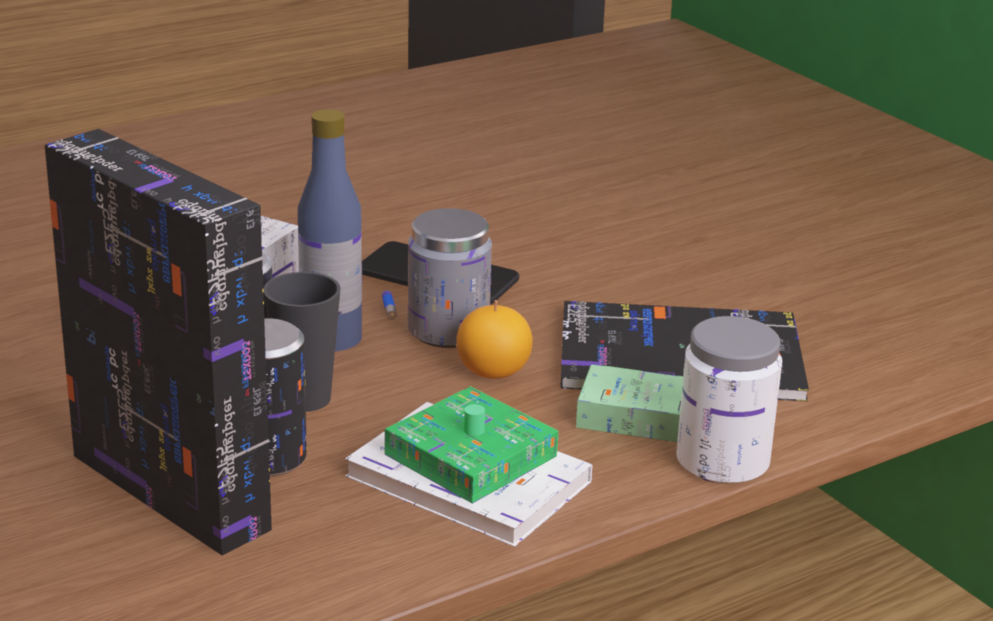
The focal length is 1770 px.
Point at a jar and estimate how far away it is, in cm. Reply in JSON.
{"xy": [447, 272], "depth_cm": 167.7}
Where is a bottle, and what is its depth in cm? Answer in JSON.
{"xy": [333, 223], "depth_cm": 164.6}
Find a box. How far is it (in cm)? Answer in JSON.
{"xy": [466, 456], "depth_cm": 146.4}
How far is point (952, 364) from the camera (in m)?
1.722
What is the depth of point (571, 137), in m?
2.212
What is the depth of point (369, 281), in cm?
184.3
